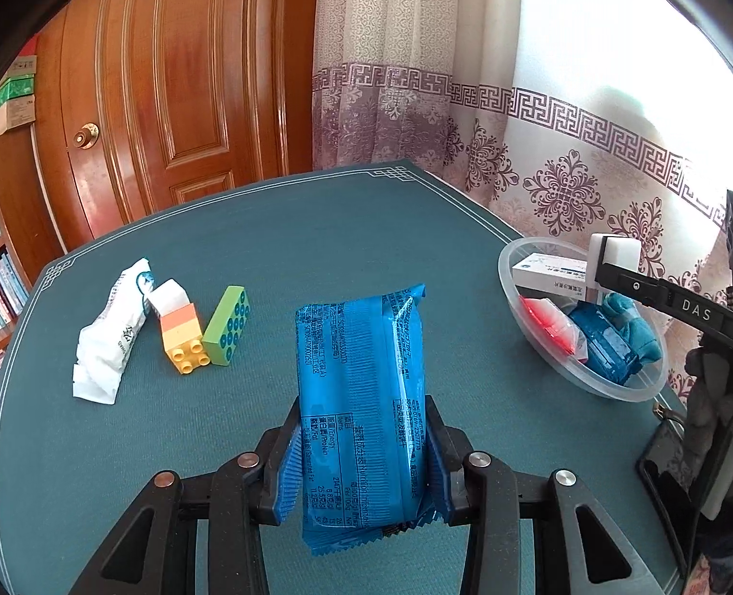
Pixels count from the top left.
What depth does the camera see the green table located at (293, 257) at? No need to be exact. 309 mm
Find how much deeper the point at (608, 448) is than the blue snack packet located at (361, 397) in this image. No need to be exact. 60 mm
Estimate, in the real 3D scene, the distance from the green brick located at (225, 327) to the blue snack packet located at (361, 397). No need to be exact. 146 mm
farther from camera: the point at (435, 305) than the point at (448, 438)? yes
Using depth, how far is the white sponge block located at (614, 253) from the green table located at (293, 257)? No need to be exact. 301 mm
